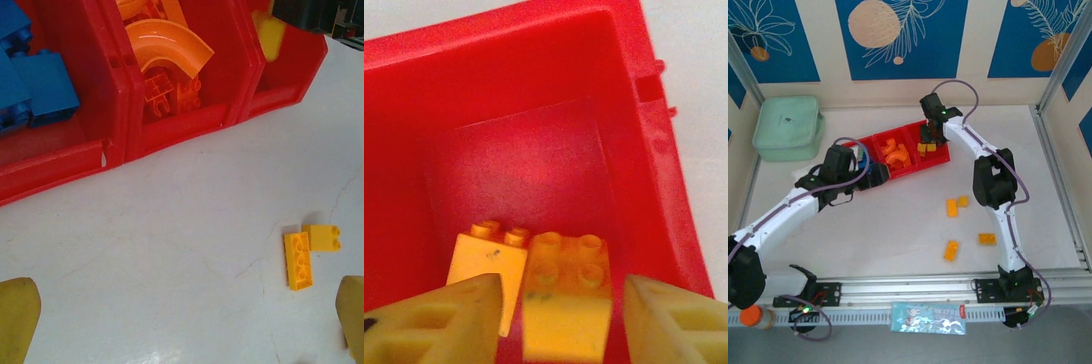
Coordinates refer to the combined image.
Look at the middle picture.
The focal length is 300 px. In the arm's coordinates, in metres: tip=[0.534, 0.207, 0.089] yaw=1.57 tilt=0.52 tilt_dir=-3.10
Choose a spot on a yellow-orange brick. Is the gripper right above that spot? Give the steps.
Yellow-orange brick: at (568, 296)
Where the gripper would land: (565, 279)
Offset right in the image ≈ 0.002 m
Offset up in the image ≈ -0.005 m
Image right, in the arm's axes = (cos(yaw), sin(yaw)) = (cos(1.57), sin(1.57)) = (0.001, 1.000)
Image up, in the arm's axes = (-sin(yaw), cos(yaw)) = (-1.000, 0.001)
Move = offset right × image right + offset up × image up = 0.002 × (0.001, 1.000) + (-0.005) × (-1.000, 0.001) = (0.005, 0.002) m
Target = tip + move = (0.534, 0.207) + (0.005, 0.002) = (0.539, 0.209) m
Length of the move = √(0.005² + 0.002²) = 0.005 m
Lined up (within 0.02 m)? 0.005 < 0.02, so yes
